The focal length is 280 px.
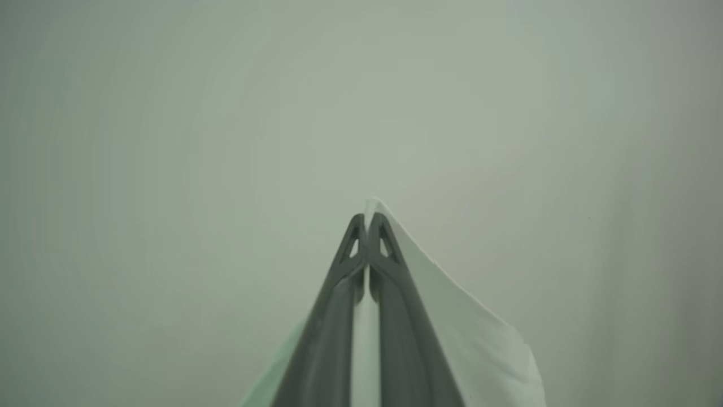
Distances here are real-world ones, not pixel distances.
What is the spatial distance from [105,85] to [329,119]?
30.2 centimetres

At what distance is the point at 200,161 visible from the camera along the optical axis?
1.256ft

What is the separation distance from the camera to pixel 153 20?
1.198 feet

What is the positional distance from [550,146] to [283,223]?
481mm

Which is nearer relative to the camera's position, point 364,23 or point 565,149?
point 364,23

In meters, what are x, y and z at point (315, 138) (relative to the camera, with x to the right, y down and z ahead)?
(-0.070, -0.113, 0.413)

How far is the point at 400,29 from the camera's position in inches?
17.37

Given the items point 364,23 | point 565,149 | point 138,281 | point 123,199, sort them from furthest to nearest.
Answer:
point 565,149, point 364,23, point 123,199, point 138,281

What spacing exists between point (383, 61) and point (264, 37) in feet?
0.607

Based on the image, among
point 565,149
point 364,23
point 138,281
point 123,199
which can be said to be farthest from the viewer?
point 565,149

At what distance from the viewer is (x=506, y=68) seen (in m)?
0.470

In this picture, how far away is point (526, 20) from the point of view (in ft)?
1.553

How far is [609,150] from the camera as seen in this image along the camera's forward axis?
0.496m

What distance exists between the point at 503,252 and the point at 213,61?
56.8 centimetres

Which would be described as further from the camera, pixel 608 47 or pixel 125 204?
pixel 608 47

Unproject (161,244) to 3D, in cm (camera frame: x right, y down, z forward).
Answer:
(-27.7, 4.3, 37.0)

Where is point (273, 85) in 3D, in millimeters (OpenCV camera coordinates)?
(-132, -189, 403)

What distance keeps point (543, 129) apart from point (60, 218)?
703 mm

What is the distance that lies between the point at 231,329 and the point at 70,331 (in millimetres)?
178

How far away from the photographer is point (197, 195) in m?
0.383

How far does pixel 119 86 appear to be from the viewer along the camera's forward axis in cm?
35.5

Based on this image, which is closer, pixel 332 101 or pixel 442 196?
pixel 332 101

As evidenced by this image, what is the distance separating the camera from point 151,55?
1.194ft
